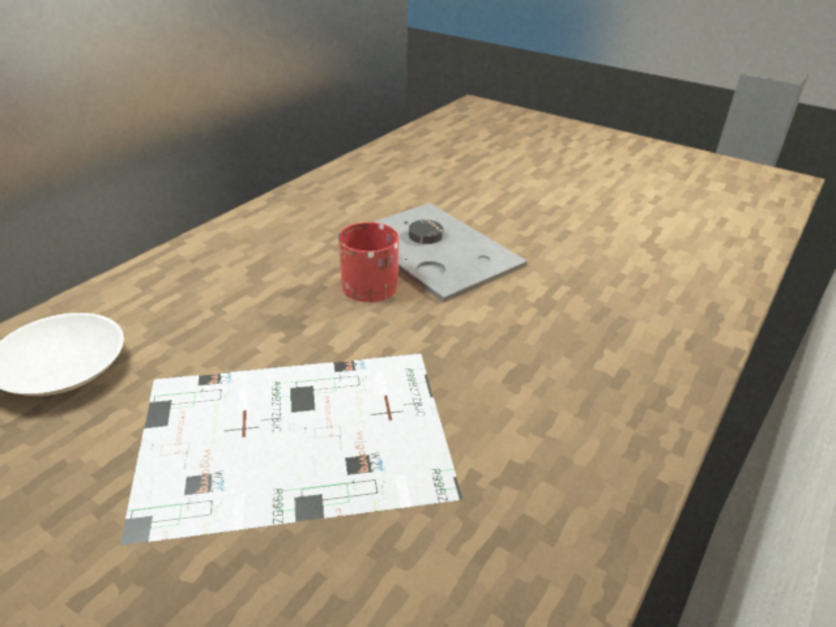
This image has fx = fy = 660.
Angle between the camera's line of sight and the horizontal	36°
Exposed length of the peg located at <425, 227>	0.013 m
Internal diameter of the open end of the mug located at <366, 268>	0.074 m
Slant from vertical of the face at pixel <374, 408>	90°
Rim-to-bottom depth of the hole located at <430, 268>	0.007 m
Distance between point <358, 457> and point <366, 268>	0.266 m
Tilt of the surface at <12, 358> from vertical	51°
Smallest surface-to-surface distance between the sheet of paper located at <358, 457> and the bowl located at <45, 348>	0.047 m
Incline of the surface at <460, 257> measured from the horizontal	0°
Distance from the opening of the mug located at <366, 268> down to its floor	0.071 m
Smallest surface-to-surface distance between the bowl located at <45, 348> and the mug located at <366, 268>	0.268 m
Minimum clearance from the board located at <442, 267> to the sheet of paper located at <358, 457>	0.109 m
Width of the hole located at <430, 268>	0.041 m
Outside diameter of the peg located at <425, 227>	0.051 m
